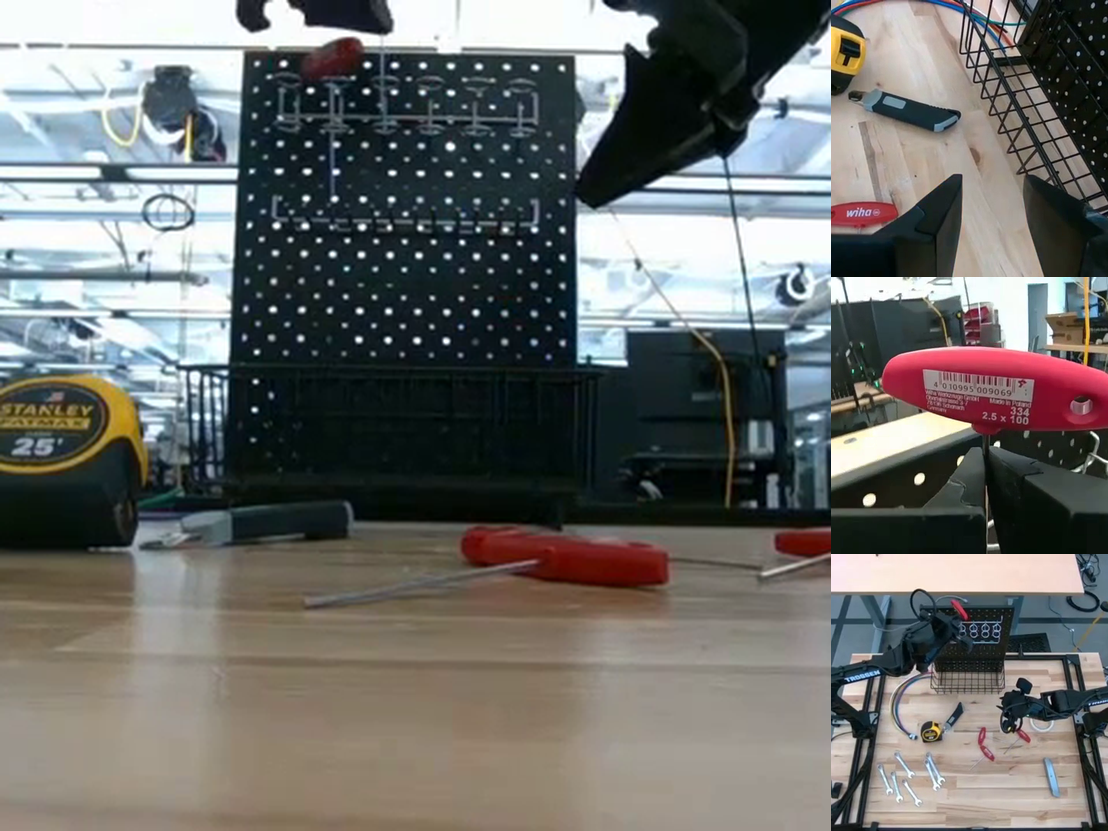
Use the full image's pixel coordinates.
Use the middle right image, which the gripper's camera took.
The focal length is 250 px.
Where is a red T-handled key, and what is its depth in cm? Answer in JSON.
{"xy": [1002, 389], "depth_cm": 8.7}
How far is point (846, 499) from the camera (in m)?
0.106
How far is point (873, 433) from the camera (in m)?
1.343
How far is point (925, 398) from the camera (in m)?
0.095
